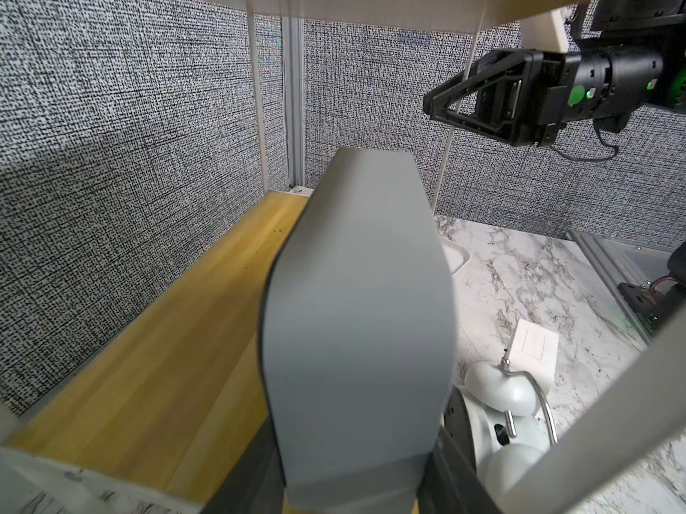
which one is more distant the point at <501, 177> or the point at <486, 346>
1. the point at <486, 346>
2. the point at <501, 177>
2
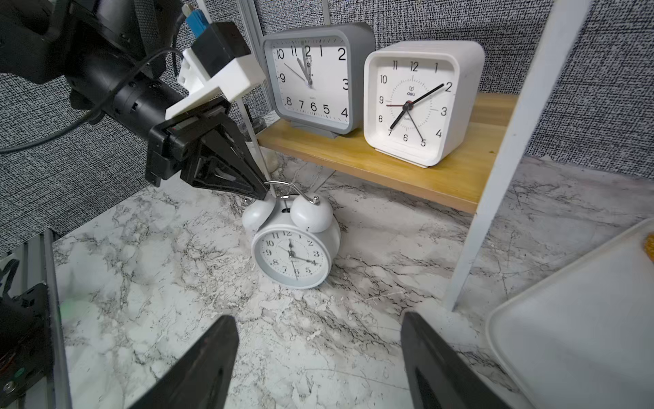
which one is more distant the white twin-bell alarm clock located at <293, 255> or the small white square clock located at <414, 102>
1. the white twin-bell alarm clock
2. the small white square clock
1
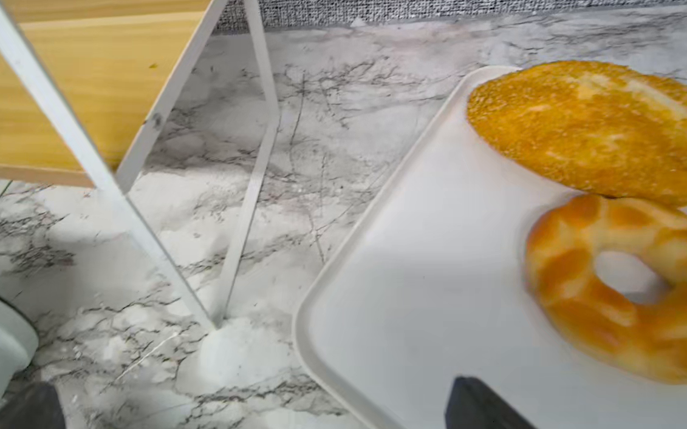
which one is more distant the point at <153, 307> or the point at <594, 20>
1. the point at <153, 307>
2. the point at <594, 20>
2
